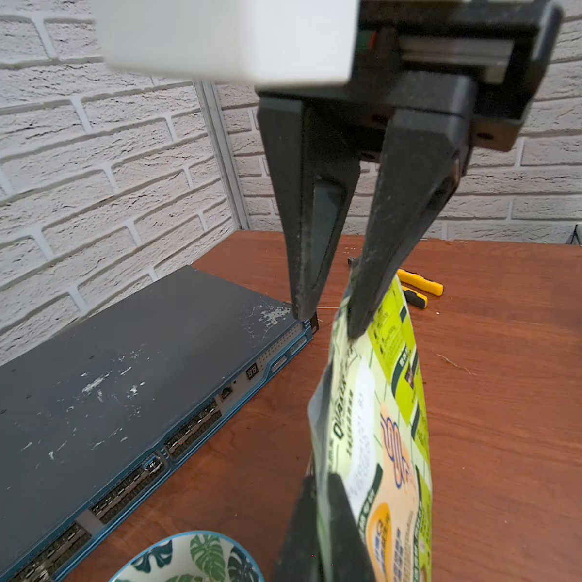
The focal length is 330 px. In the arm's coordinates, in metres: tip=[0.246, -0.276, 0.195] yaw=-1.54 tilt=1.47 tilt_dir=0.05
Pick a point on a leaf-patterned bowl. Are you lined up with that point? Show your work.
Leaf-patterned bowl: at (197, 556)
Going straight down, the gripper lands at: (324, 485)
Error right in the image ≈ -0.111 m
Error up in the image ≈ 0.045 m (measured parallel to the ground, though from here the point appears below the landing spot)
Image right, in the arm's axes = (cos(yaw), sin(yaw)) = (cos(-1.54), sin(-1.54)) = (0.031, -1.000)
Image up, in the arm's axes = (-sin(yaw), cos(yaw)) = (1.000, 0.031)
Move = error right * image right + error up * image up = -0.111 * (0.031, -1.000) + 0.045 * (1.000, 0.031) = (0.042, 0.112) m
Target = tip + move = (0.246, -0.276) + (0.042, 0.112) = (0.288, -0.164) m
Length of the move = sqrt(0.042^2 + 0.112^2) = 0.120 m
Lined up (within 0.02 m)? 0.120 >= 0.02, so no
